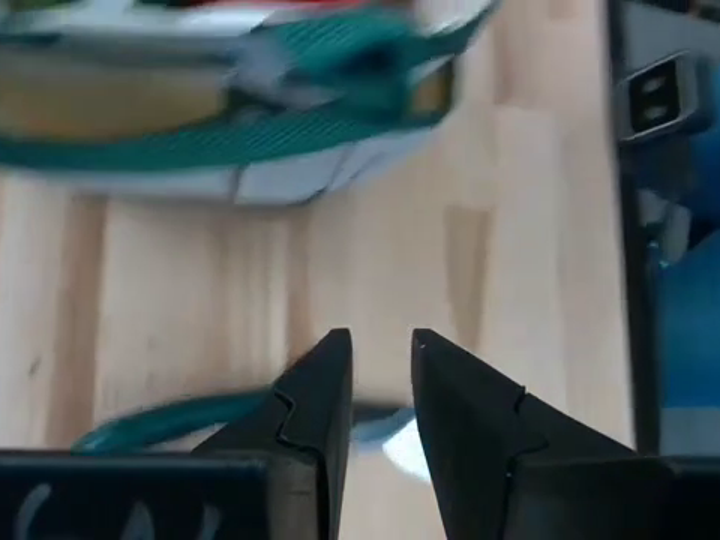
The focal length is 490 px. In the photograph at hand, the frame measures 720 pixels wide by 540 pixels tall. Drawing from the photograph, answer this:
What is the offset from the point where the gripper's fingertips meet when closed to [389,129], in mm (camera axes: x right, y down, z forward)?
(3, -58, 21)

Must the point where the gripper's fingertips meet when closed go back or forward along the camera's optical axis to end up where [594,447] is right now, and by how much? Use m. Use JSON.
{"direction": "back", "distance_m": 0.050}

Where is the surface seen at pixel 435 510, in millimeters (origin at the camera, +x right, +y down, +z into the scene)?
(41, 132, 266)

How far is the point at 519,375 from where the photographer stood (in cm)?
29.5

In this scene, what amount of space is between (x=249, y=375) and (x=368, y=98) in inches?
6.41

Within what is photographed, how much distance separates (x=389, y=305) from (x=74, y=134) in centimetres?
18.3

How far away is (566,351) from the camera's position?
12.20 inches

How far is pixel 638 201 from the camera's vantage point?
34.2 centimetres

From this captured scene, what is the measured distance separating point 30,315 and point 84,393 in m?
0.043

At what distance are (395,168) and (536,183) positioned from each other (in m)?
0.099

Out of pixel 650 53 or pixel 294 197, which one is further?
pixel 650 53

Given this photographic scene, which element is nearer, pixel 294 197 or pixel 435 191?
pixel 294 197

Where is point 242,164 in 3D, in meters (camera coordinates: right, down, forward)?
(-0.032, -0.029, 0.132)

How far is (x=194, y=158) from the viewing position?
128 mm

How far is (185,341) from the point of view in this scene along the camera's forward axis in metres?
0.234

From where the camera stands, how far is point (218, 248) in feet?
0.804

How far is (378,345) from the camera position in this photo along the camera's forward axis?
26.7 cm

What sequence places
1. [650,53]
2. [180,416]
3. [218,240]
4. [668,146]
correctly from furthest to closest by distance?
[650,53], [668,146], [218,240], [180,416]

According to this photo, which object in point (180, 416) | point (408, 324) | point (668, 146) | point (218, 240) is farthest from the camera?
point (668, 146)

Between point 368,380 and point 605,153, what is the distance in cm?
23.3

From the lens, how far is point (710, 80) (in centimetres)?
30.8

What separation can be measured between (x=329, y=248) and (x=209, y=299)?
6.9 cm

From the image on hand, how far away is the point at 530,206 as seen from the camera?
0.315 m

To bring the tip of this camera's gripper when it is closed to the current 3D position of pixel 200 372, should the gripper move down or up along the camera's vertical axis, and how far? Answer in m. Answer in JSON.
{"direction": "down", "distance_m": 0.030}

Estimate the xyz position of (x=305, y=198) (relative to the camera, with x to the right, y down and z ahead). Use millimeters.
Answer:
(-29, -38, 257)

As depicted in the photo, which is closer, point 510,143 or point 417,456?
point 417,456

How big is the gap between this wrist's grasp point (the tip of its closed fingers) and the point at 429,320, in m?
0.174
